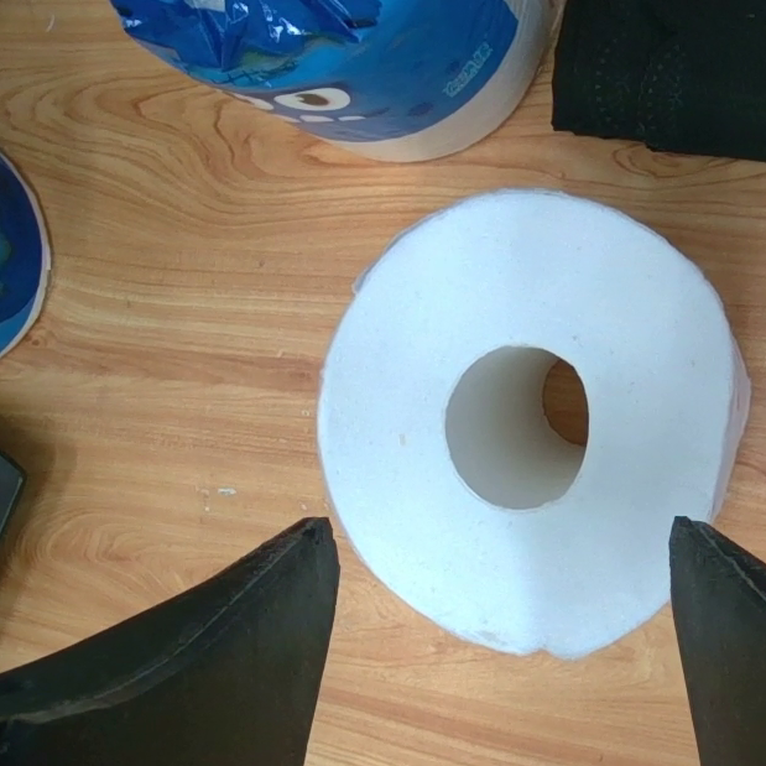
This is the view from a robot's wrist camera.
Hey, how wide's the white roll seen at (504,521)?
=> 10.3 centimetres
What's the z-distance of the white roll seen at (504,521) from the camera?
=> 19.7 centimetres
